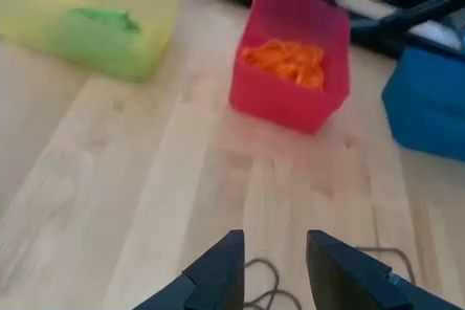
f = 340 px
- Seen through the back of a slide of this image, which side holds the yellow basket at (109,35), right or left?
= right
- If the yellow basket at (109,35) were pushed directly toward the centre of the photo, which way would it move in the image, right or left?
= right
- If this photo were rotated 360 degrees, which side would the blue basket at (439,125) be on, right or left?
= right
